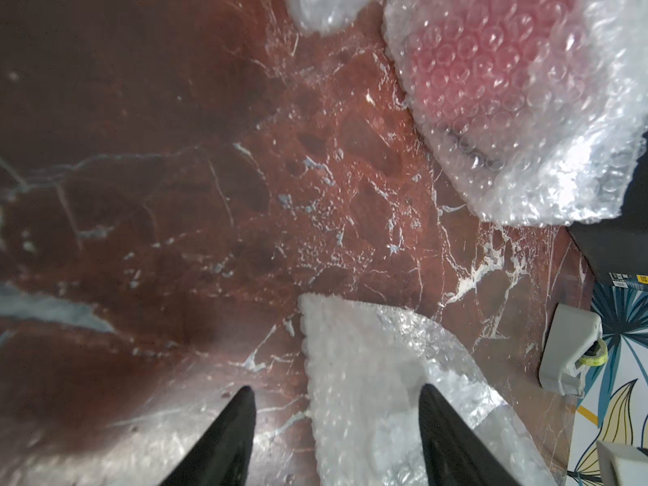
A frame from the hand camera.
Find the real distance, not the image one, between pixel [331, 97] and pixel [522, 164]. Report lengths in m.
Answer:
0.097
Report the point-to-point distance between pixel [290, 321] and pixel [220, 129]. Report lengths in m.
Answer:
0.086
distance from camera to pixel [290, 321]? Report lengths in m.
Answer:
0.135
